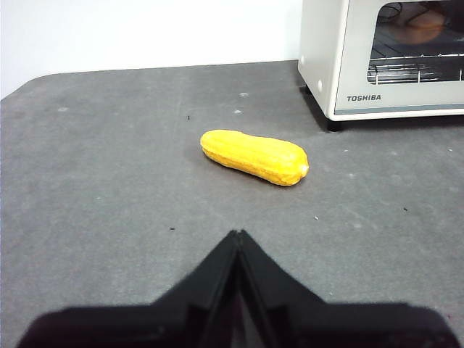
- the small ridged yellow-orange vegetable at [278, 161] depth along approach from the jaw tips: 20.6 cm
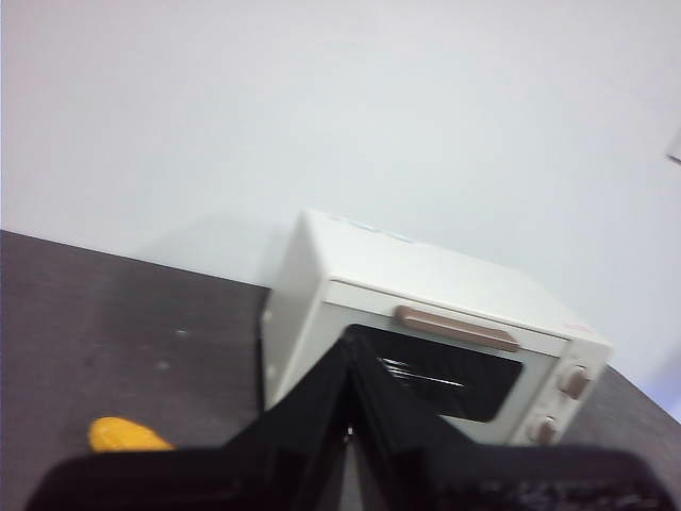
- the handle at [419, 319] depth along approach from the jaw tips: 29.6 cm
